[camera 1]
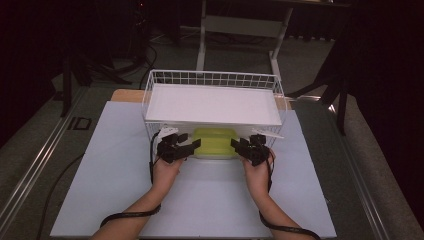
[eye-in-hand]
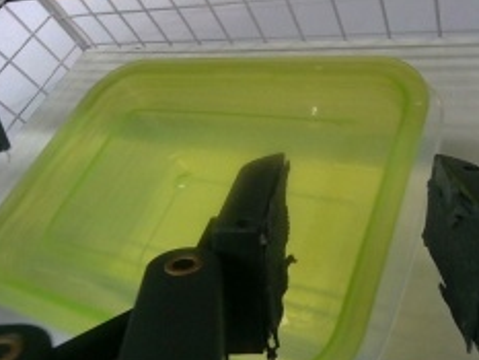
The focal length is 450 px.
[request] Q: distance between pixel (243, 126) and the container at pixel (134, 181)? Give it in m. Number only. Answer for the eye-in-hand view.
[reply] 0.060
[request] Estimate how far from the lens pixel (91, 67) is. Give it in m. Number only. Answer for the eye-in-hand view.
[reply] 0.336
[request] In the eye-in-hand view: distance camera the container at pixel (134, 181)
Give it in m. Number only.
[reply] 0.231
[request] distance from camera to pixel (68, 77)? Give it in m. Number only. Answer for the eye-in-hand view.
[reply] 0.341
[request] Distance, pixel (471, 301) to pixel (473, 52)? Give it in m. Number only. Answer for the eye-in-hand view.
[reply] 0.156
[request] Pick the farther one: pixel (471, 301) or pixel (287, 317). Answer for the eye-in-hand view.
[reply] pixel (287, 317)
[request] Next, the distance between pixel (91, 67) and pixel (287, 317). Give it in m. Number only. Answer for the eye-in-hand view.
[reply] 0.248
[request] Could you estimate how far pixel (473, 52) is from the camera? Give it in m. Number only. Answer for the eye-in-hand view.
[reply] 0.192
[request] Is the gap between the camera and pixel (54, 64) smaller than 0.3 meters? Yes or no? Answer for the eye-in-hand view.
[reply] no
